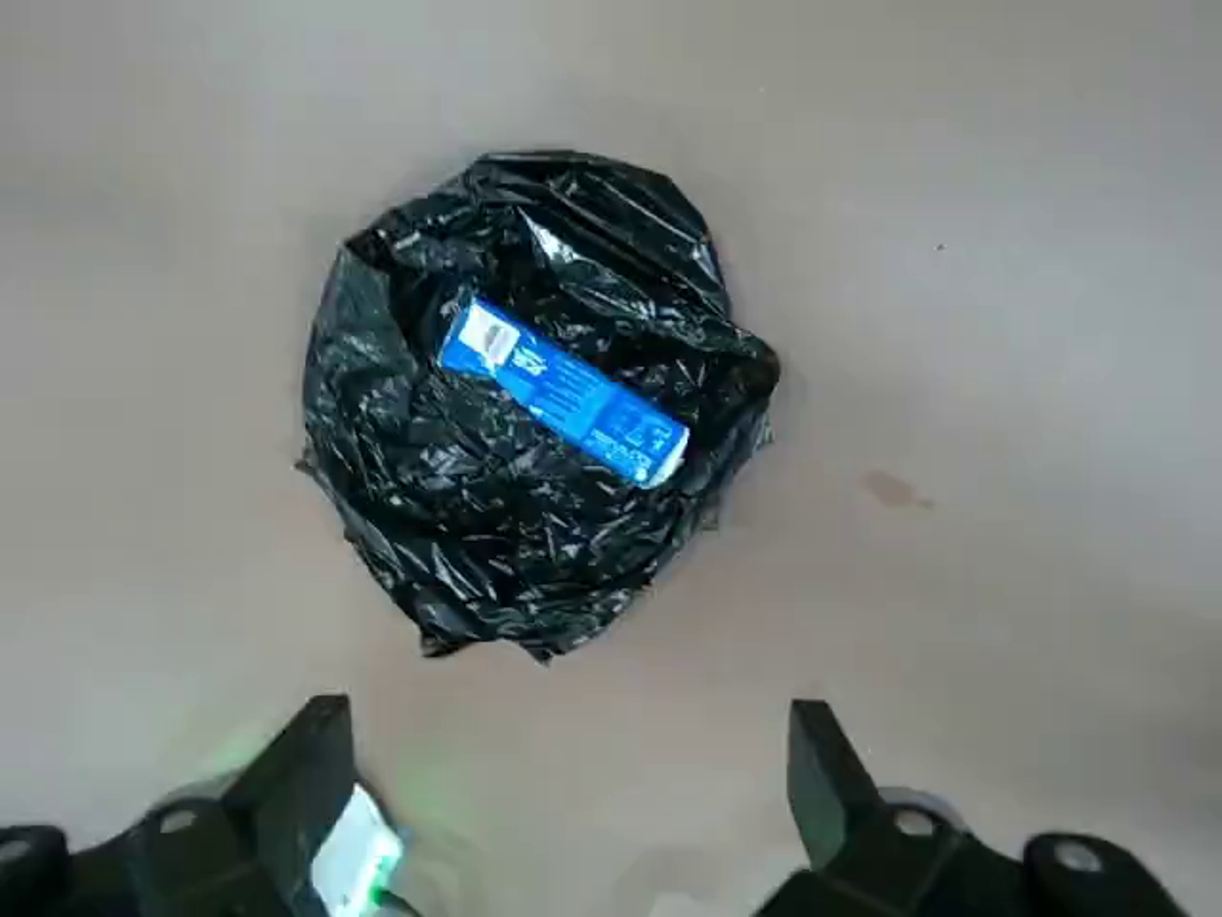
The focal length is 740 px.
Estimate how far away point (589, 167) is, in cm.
49.7
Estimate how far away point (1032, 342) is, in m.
0.571
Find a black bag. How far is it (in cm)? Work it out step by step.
Position in the image: (487, 507)
Opposite edges: (344, 519), (721, 275)
Apparent size = √((721 - 344)² + (519 - 275)²) = 449 px
Physical size ≈ 33.1 cm
Distance from the camera = focal length · physical size / apparent size = 740 · 33.1 / 449 = 54.6 cm
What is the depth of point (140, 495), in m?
0.605
